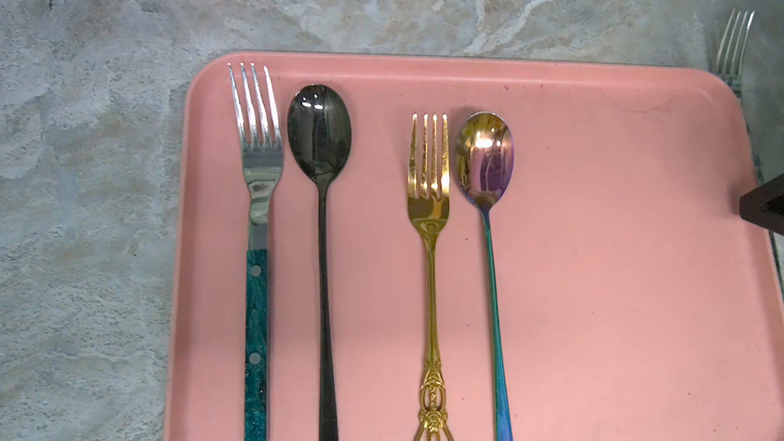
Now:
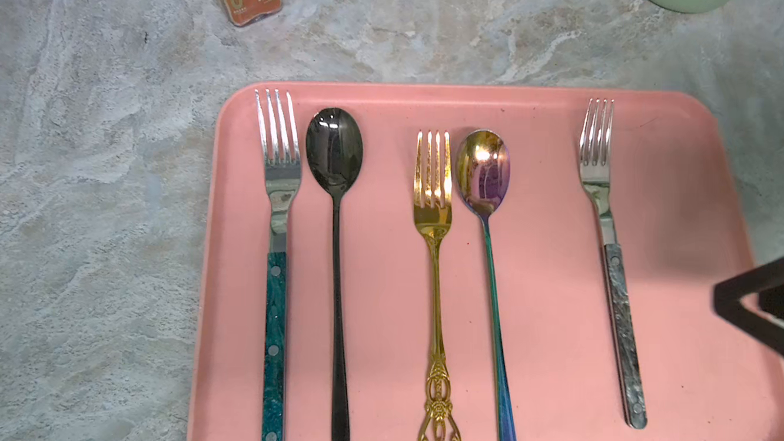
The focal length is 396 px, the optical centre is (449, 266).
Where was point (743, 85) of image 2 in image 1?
[737, 56]
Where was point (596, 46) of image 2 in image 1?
[576, 10]
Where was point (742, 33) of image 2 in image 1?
out of view
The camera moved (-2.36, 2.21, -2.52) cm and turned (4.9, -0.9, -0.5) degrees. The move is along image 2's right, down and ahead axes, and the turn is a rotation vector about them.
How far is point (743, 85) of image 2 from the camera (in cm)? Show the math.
Match in image 1: (737, 56)
Lens distortion: small, but non-square pixels can throw off triangulation
Depth ≈ 35.1 cm
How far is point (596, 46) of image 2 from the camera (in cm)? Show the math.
Match in image 1: (576, 10)
Lens distortion: small, but non-square pixels can throw off triangulation
Depth ≈ 34.2 cm
